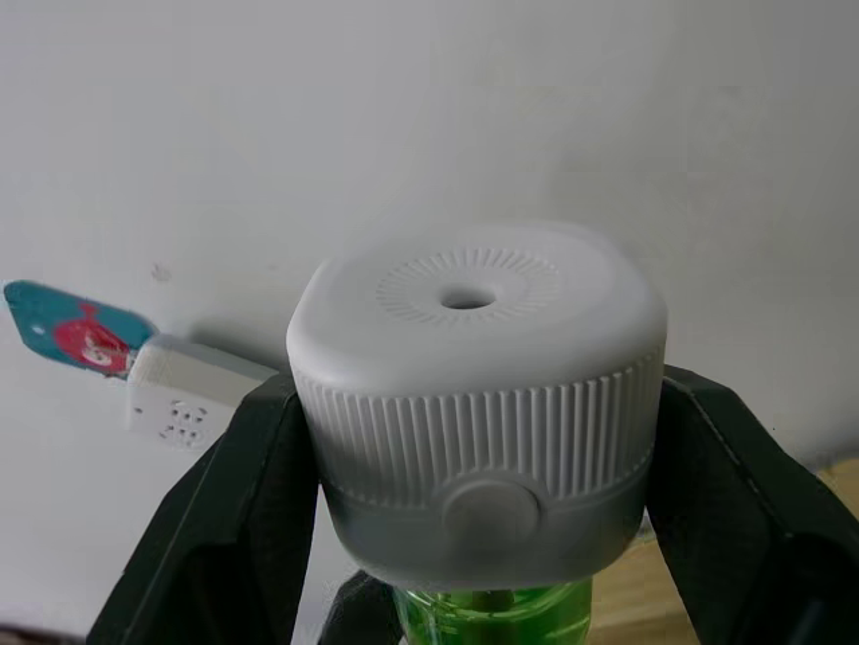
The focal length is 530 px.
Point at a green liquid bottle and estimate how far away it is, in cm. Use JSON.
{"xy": [553, 614], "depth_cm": 8.2}
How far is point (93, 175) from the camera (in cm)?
23.1
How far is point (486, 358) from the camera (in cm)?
6.5
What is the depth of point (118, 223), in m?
0.249
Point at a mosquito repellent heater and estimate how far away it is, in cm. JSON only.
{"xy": [478, 362], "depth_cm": 6.5}
